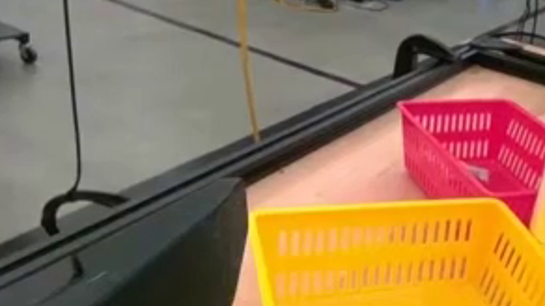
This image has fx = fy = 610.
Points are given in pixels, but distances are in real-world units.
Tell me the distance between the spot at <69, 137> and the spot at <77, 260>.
204.2 cm.
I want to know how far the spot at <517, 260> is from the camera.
31.4 cm.
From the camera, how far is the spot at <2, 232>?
160.7 cm.
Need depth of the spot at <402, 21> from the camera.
318.7 cm.
